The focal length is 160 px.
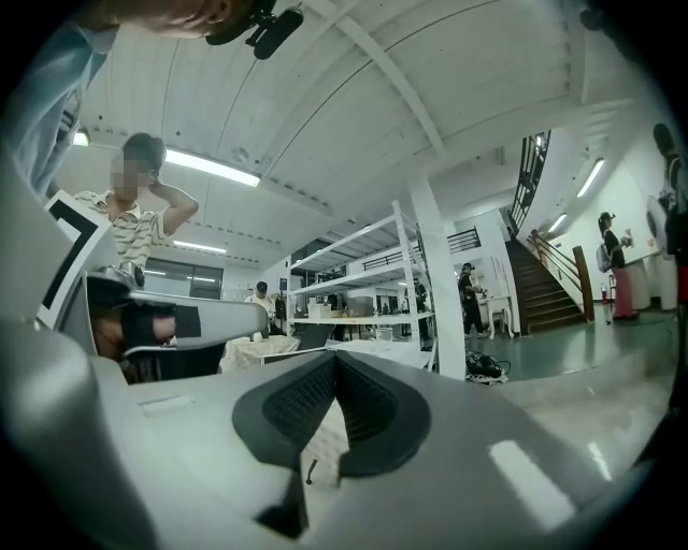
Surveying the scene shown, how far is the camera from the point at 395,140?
4.841 feet

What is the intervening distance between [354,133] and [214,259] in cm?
514.4

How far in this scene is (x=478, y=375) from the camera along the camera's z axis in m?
1.073

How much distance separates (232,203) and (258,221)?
2.155 ft

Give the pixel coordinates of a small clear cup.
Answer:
[385, 337]

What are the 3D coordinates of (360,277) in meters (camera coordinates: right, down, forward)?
(0.183, 0.053, 1.485)

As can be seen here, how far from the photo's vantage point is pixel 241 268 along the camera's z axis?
4.850 m

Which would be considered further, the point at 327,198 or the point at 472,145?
the point at 327,198

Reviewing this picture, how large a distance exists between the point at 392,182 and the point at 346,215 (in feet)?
2.907

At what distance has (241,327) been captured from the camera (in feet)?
0.329

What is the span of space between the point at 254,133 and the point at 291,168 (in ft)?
2.053

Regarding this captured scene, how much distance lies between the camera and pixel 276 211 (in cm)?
264.8

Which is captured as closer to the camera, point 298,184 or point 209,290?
point 298,184

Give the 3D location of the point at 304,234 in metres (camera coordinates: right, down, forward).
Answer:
(-0.763, -0.789, 3.353)

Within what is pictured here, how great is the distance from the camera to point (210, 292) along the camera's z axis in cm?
418.7

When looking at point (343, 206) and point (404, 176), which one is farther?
point (343, 206)

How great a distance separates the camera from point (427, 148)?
1542 mm

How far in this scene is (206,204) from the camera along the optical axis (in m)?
2.143
